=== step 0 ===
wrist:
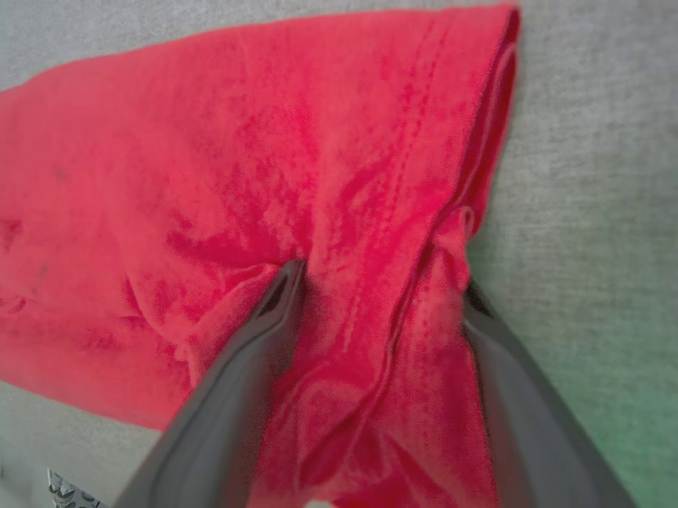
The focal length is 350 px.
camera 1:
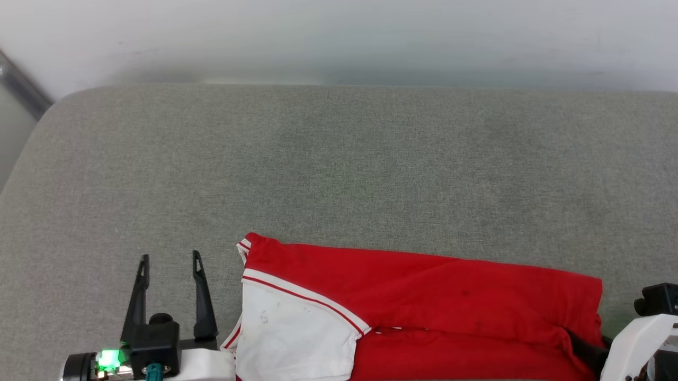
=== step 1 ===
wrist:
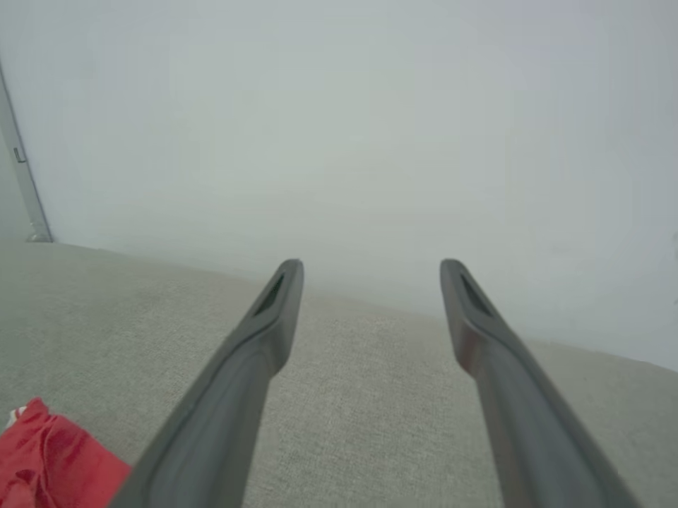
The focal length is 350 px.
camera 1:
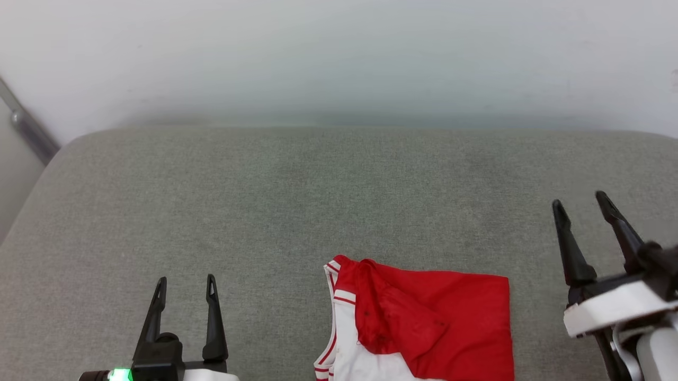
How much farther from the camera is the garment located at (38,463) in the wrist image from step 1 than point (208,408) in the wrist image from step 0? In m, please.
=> 0.144 m
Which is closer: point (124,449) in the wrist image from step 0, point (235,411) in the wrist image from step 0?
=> Point (235,411) in the wrist image from step 0
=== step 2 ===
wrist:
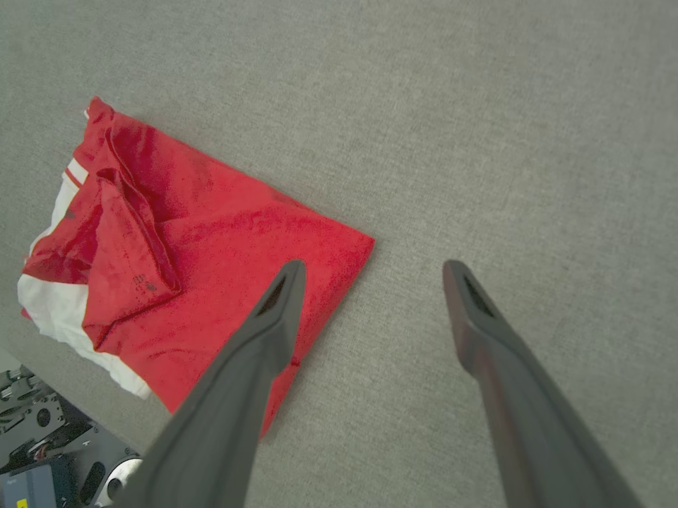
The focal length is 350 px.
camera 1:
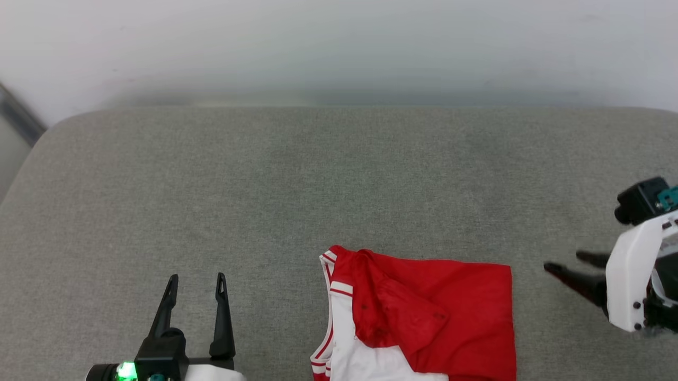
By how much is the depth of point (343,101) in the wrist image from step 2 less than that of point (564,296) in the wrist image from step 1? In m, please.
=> 0.289 m
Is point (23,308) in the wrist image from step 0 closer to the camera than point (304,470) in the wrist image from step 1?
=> Yes
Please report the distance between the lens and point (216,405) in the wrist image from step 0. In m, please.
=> 0.066 m
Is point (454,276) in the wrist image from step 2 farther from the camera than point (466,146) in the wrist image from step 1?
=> No
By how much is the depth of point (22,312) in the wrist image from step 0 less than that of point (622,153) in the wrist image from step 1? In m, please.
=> 0.256 m
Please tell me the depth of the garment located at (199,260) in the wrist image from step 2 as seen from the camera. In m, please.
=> 0.227 m
